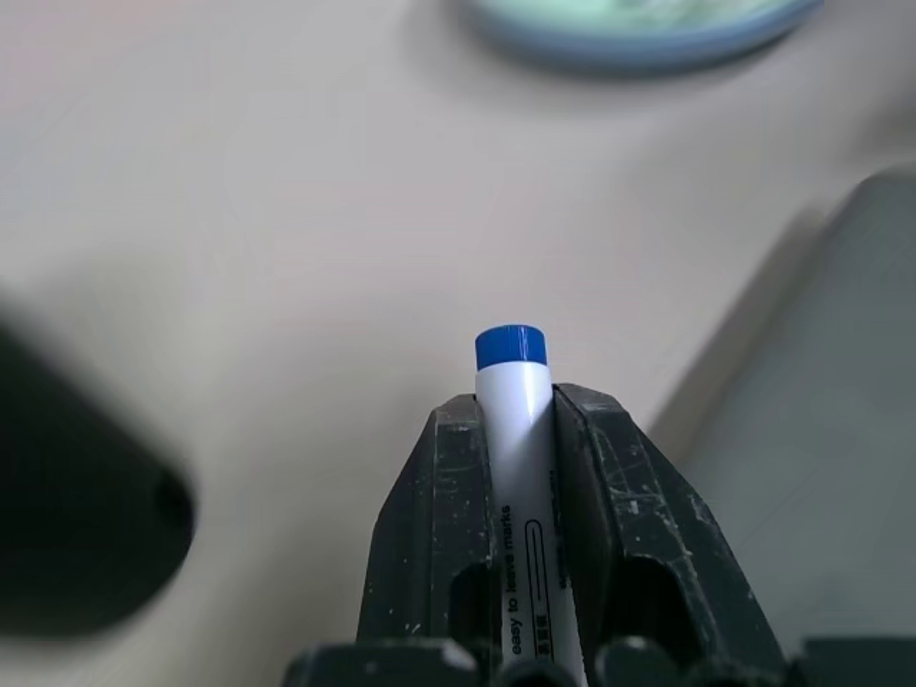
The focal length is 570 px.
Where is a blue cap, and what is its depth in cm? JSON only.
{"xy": [510, 342], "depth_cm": 9.8}
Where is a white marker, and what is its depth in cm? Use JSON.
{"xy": [513, 385], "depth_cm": 9.4}
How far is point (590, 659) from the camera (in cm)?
6.9
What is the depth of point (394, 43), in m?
0.293
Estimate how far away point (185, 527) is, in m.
0.163
